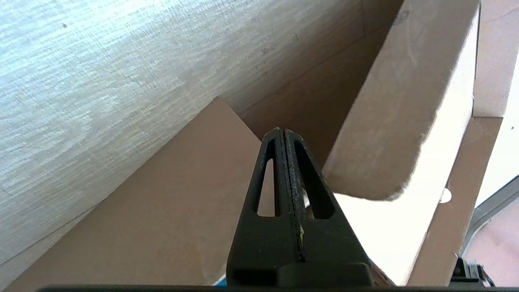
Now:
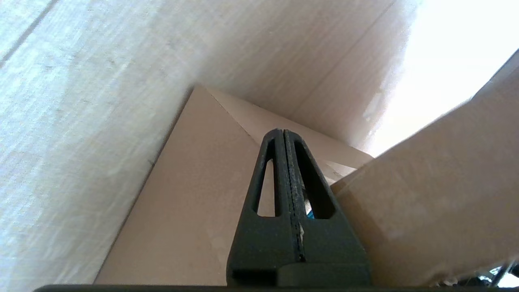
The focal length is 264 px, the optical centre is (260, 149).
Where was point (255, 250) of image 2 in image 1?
on the gripper
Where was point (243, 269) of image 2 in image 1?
on the gripper
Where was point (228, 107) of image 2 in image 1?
hidden
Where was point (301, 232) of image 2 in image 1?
on the gripper
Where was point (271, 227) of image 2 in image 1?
on the gripper
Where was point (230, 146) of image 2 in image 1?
hidden
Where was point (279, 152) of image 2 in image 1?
on the gripper
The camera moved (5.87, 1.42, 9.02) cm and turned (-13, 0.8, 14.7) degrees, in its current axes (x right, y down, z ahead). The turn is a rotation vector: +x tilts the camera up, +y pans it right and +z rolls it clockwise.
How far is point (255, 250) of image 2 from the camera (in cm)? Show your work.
In image 1: it moves with the camera, so can't triangulate
Estimated depth ≈ 7.3 cm
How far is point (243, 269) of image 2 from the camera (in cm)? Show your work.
In image 1: it moves with the camera, so can't triangulate
Estimated depth ≈ 6.9 cm
